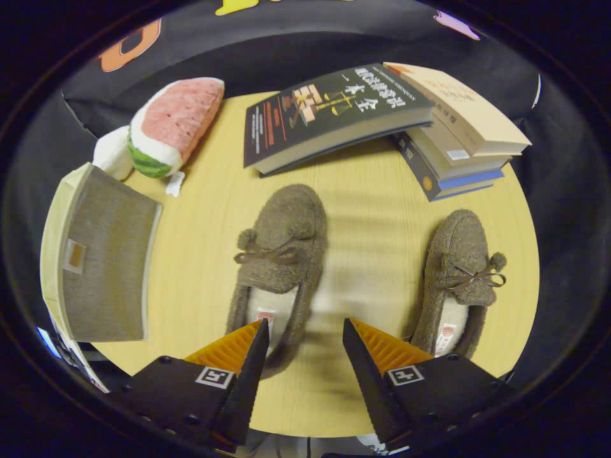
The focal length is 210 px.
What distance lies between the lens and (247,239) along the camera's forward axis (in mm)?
209

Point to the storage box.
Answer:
(102, 261)

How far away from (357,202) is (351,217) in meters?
0.03

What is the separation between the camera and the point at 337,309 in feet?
0.71

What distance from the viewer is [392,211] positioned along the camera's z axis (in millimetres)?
259

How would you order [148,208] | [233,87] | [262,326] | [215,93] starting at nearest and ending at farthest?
[262,326] < [148,208] < [215,93] < [233,87]

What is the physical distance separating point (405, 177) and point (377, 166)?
4.8cm

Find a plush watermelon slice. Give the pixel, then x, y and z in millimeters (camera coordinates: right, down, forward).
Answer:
[172,124], at (-222, -200, 239)

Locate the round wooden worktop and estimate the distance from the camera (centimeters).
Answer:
(369,229), 25.3 centimeters

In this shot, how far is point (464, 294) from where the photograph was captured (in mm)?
133

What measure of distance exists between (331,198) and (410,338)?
0.24m

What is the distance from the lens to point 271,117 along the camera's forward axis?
0.891 feet

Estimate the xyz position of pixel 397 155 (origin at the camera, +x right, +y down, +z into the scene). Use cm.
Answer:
(14.9, -13.9, 29.1)

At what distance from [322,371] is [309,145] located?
323 mm

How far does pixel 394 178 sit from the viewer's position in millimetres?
277

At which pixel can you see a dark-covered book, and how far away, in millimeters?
(331, 111), 227 millimeters

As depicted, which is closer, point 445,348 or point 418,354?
point 418,354

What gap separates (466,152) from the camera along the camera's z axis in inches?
7.29

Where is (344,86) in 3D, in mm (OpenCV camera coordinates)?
(56, -249, 231)

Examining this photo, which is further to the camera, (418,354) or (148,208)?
(148,208)

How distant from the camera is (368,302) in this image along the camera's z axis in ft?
0.71
